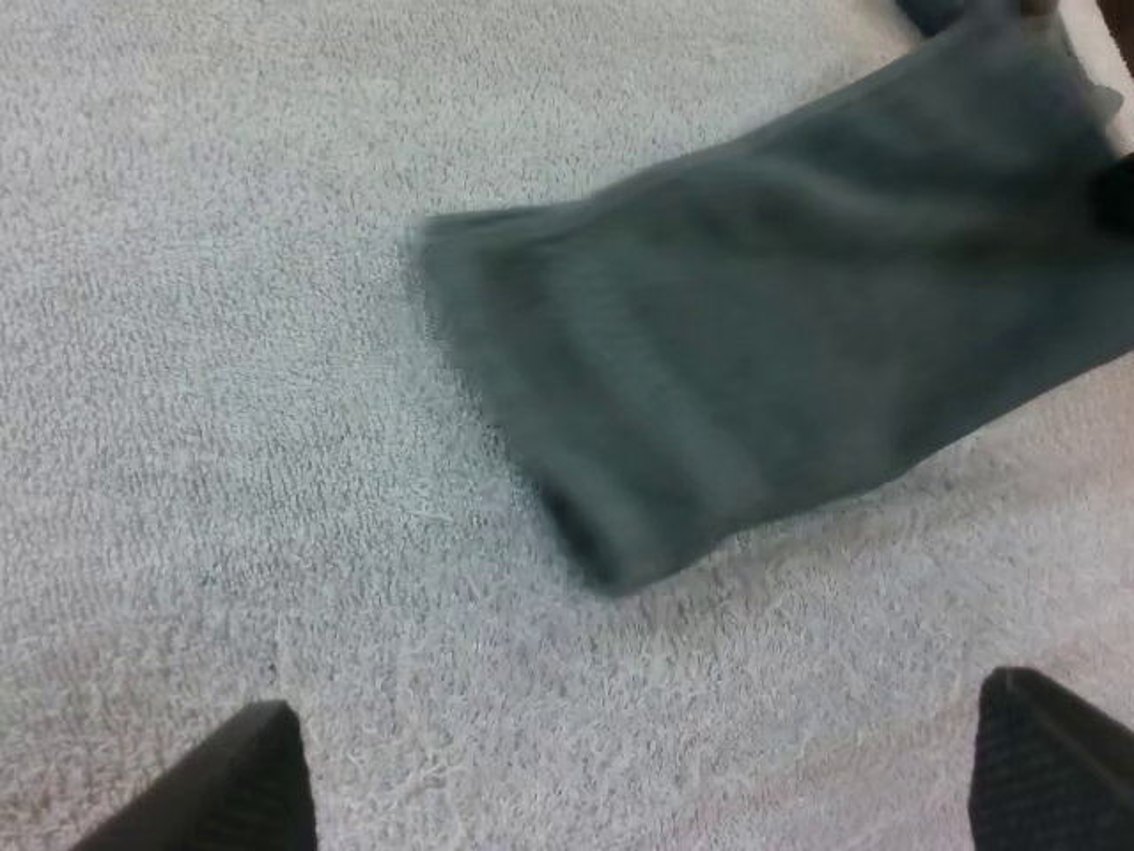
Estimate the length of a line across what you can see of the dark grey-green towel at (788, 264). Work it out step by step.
Actual span ~ 15.2 cm
Endpoints: (738, 138), (876, 484)
Span in the image = sqrt((876 - 738)**2 + (484 - 138)**2) = 373 px
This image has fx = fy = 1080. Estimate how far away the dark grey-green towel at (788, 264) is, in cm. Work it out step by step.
Distance from the camera = focal length * actual span / span in the image = 1080 * 15.2 / 373 = 44.0 cm
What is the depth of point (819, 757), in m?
0.381
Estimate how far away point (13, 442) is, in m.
0.289
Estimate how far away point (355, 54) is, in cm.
37.9
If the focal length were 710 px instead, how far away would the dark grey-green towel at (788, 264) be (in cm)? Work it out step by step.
Distance from the camera = focal length * actual span / span in the image = 710 * 15.2 / 373 = 28.9 cm
